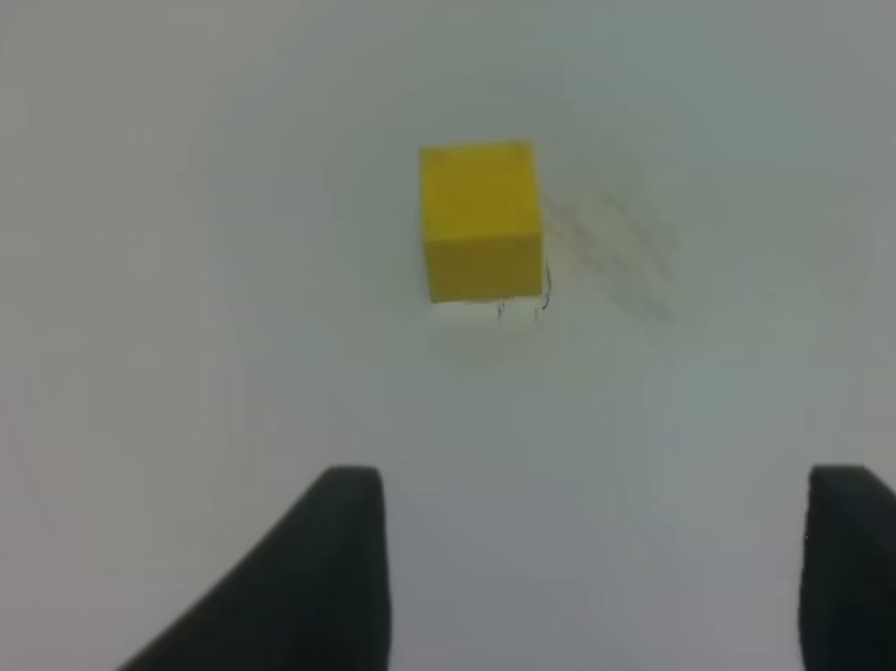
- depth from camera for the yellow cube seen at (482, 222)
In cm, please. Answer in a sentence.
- From the viewpoint of this photo, the yellow cube seen at (482, 222) is 37.6 cm away.
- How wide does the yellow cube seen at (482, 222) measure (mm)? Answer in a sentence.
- The width of the yellow cube seen at (482, 222) is 39 mm.
